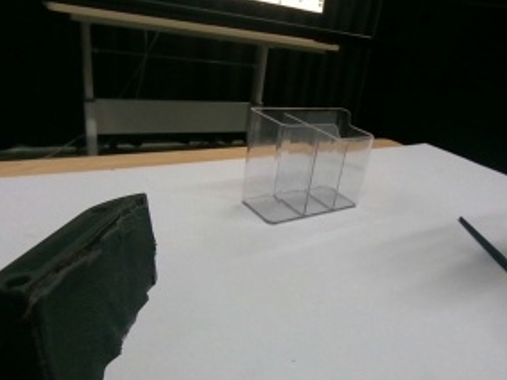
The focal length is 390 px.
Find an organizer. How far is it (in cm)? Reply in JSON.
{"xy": [309, 151], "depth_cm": 37.6}
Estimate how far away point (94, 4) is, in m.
1.005
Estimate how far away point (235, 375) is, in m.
0.219
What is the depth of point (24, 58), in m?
1.747
